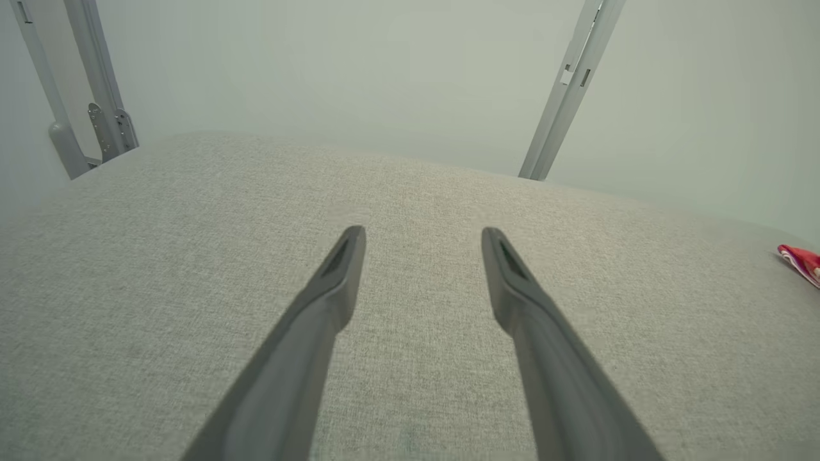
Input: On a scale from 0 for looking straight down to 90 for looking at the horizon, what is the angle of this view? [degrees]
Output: About 51 degrees.
